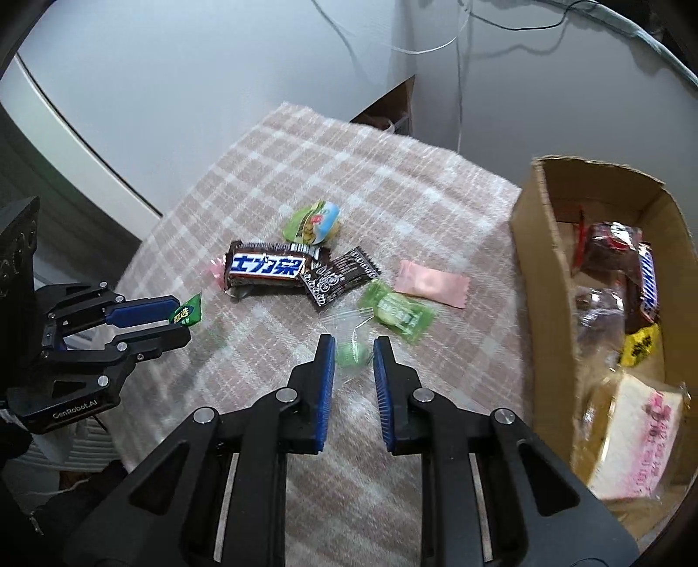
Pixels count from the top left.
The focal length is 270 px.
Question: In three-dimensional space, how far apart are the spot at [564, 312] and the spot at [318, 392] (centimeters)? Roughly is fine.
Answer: Somewhere around 11 cm.

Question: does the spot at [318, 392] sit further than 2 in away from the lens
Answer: yes

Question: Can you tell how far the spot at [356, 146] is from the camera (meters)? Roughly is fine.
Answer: The camera is 0.24 m from the spot at [356, 146].

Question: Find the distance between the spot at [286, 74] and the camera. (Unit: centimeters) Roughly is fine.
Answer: The depth is 30 cm.

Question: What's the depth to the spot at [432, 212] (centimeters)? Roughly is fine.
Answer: 19 cm from the camera.

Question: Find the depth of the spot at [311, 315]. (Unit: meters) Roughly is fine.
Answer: Estimated at 0.18 m.

